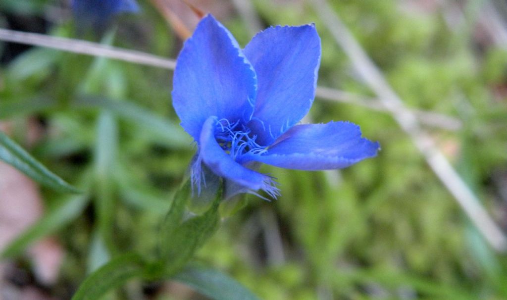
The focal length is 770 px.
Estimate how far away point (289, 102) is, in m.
0.106
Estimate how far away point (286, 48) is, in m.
0.105
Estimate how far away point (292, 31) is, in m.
0.104
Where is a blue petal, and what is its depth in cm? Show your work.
Position in the image: (318, 147)
Edges: (242, 157), (377, 142)
Span in pixels = sqrt((377 - 242)**2 + (157 - 142)**2) = 136 px
Physical span ~ 1.8 cm
Distance from the camera = focal length * physical span / span in pixels = 770 * 1.8 / 136 = 10.2 cm
